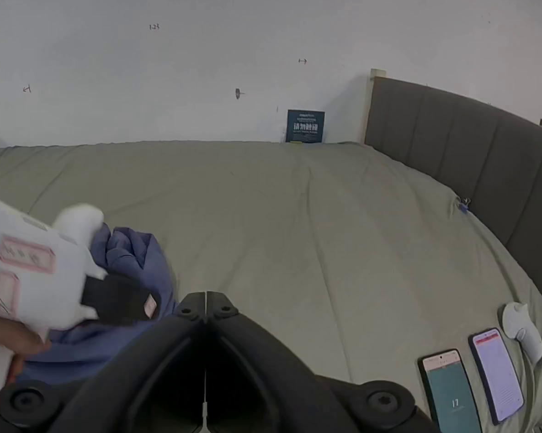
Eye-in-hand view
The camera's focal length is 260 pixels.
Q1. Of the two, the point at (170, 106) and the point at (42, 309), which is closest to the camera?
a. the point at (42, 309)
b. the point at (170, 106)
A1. a.

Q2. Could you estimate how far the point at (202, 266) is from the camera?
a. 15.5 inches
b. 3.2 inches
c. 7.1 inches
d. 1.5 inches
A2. a.

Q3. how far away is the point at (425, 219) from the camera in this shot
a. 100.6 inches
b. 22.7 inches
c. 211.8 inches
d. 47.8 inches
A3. b.

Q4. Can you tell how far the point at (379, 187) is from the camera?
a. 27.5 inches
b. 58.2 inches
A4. a.

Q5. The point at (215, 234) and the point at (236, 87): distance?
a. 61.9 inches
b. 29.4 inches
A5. b.

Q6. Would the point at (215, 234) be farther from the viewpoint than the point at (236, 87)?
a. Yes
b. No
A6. b.

